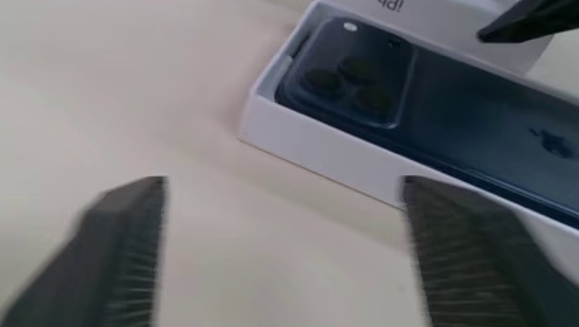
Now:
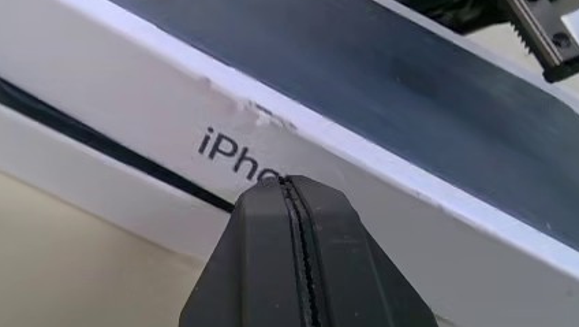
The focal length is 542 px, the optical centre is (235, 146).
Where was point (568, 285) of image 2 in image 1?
out of view
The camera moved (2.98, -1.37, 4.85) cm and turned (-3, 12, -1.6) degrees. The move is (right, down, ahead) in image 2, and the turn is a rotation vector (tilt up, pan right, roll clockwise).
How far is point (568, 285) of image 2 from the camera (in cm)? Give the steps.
In image 1: out of view, so can't triangulate
Estimated depth ≈ 10.4 cm
